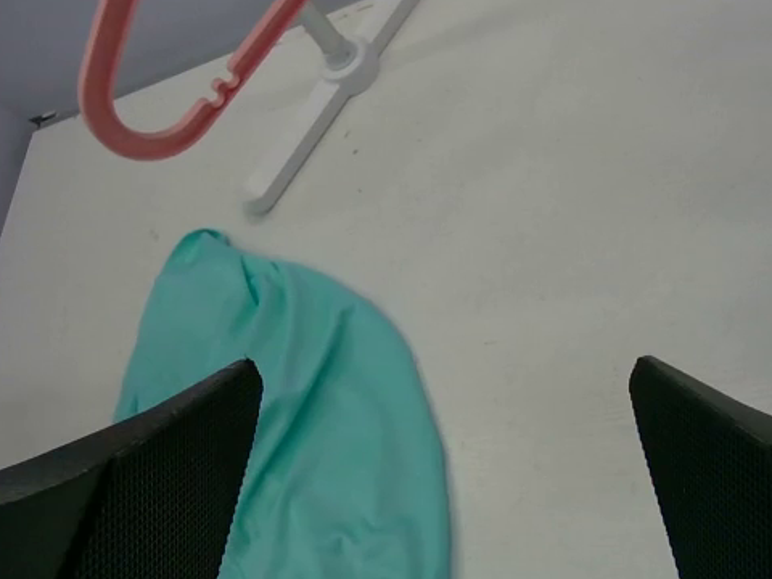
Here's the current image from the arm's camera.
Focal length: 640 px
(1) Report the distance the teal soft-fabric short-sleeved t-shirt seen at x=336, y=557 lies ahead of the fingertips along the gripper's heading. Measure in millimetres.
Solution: 52
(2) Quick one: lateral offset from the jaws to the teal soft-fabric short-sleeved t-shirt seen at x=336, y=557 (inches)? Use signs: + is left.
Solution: 3.1
